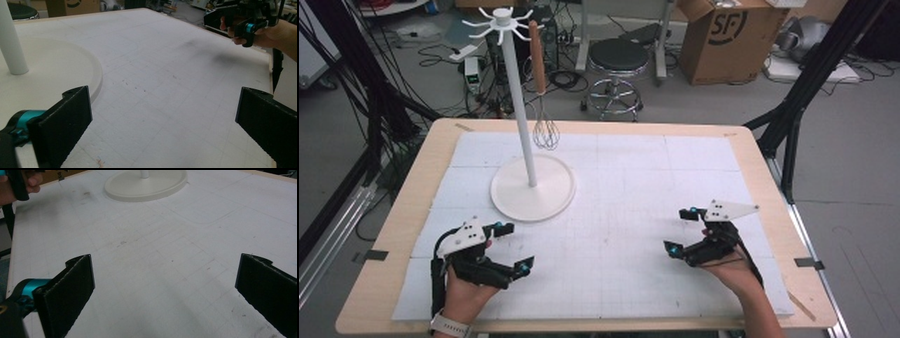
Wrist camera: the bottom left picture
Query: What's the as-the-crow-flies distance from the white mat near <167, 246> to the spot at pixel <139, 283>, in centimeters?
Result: 7.1 centimeters.
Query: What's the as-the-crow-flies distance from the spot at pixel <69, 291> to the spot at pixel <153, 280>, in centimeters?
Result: 12.2 centimeters.
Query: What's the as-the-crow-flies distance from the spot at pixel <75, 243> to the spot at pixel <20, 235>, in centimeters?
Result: 13.7 centimeters.
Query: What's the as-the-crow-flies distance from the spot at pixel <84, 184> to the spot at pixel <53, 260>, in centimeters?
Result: 30.4 centimeters.
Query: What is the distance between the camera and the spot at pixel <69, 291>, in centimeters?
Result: 6.7 centimeters.
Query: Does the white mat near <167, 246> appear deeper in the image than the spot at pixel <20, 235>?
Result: Nope.
